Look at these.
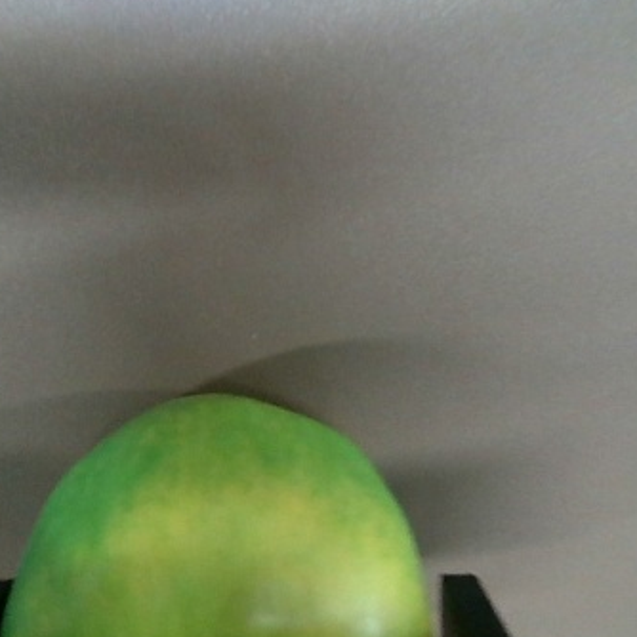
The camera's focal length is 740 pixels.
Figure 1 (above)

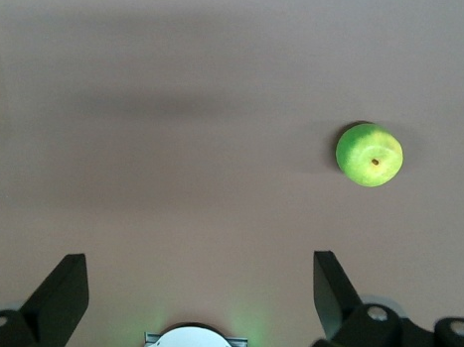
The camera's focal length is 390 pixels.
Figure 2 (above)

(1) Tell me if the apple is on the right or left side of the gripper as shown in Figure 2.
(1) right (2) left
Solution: 1
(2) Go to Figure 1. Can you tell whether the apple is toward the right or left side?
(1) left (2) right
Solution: 1
